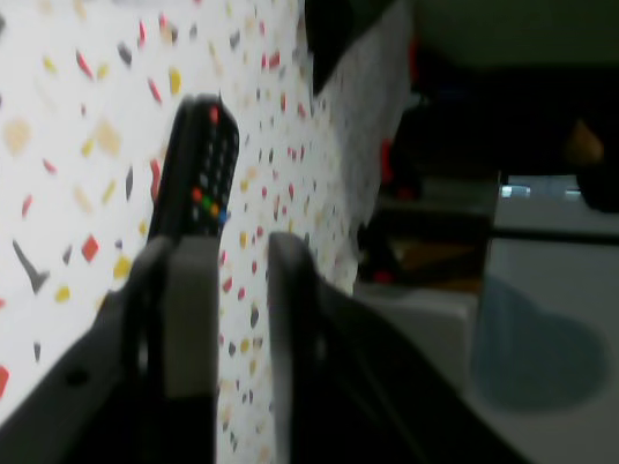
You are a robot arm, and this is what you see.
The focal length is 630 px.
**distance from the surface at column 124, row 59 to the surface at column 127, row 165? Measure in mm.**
45 mm.

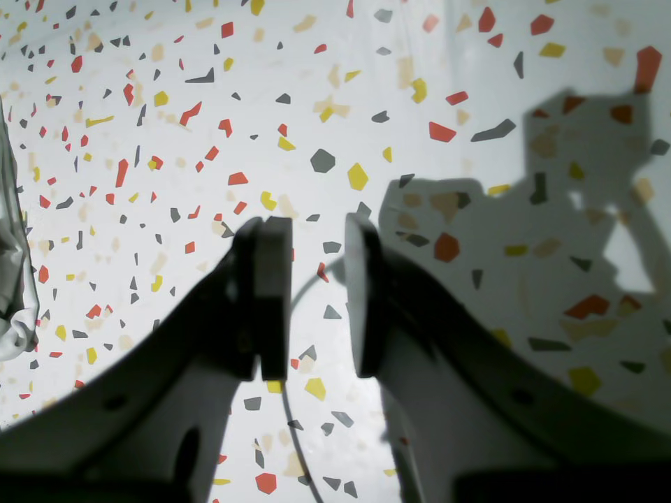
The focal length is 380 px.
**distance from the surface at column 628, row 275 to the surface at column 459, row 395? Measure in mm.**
149 mm.

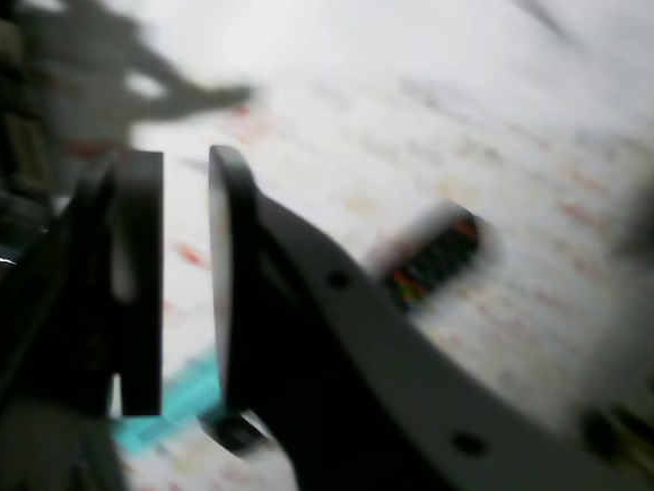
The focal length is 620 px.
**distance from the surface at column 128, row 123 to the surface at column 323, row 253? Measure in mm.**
154 mm.

